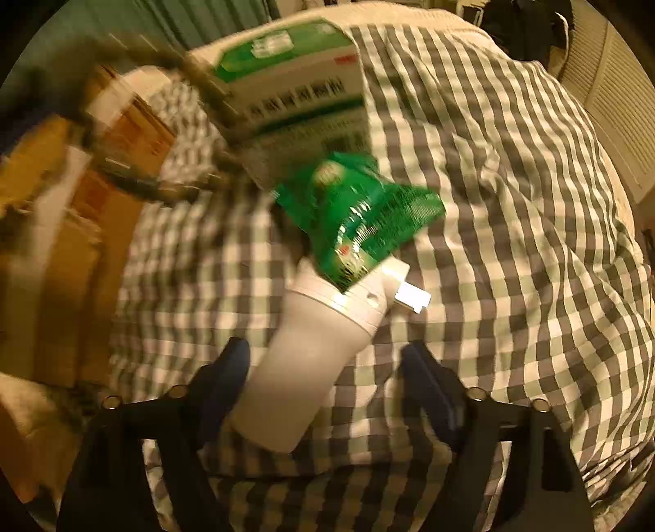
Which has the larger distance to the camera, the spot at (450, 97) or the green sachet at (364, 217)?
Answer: The spot at (450, 97).
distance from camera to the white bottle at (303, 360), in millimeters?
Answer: 89 millimeters.
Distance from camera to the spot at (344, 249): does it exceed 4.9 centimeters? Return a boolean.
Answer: True
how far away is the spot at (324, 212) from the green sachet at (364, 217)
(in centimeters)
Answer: 1.6 centimeters.
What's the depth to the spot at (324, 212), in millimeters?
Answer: 94 millimeters.
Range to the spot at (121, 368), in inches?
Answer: 5.4 inches.
